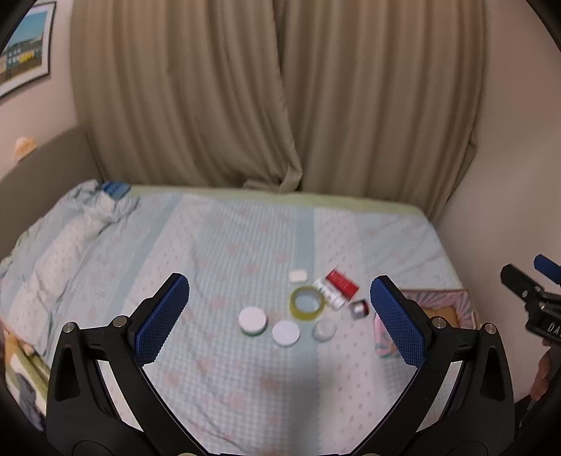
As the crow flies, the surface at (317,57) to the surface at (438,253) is 939mm.
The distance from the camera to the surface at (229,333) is 491mm.
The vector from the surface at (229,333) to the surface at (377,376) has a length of 401mm.
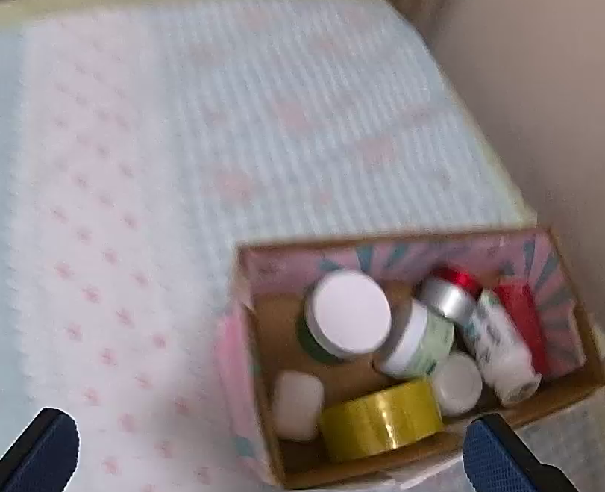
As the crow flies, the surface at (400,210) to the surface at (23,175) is 400mm.
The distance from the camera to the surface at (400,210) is 490mm.
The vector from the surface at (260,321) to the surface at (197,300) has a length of 60mm.
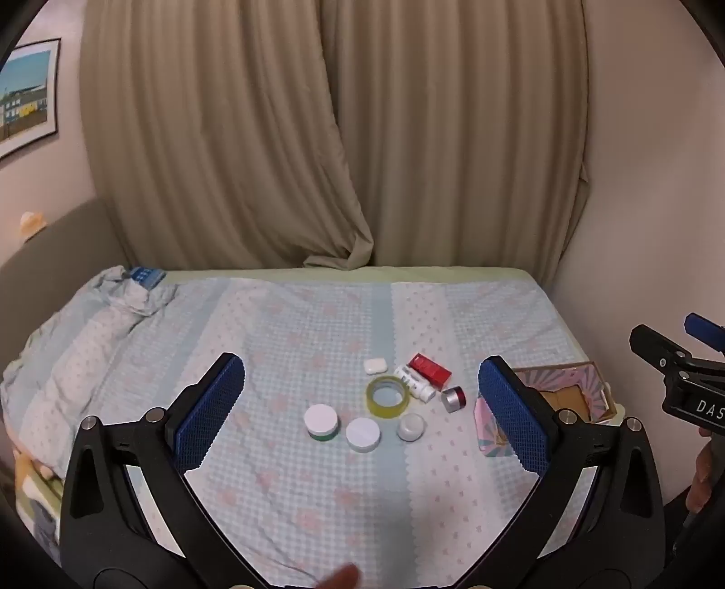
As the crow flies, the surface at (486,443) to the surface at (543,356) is 336mm.
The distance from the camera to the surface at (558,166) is 788mm.
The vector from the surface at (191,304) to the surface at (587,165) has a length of 1588mm.
